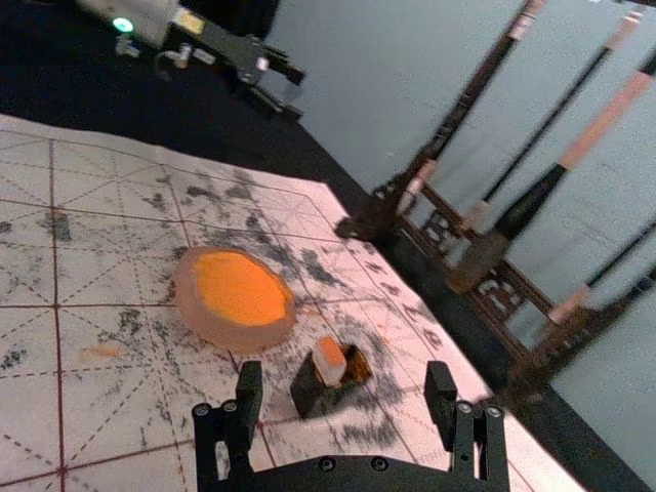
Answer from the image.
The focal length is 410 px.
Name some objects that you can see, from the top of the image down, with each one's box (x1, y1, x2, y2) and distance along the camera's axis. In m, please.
- dark wooden brush rack: [397, 186, 555, 361], 0.385 m
- bowl of orange powder: [174, 247, 296, 353], 0.289 m
- small black box: [290, 345, 371, 418], 0.244 m

